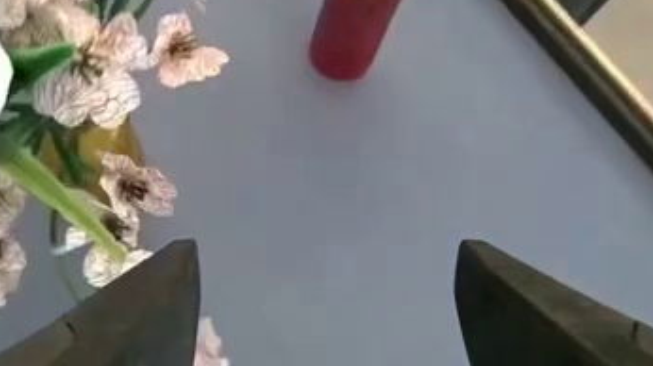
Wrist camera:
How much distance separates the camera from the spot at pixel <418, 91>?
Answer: 0.503m
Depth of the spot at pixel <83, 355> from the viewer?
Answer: 0.064m
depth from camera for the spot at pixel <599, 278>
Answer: 0.472m
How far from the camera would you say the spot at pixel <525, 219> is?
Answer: 0.478m
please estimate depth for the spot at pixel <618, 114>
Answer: 0.518m
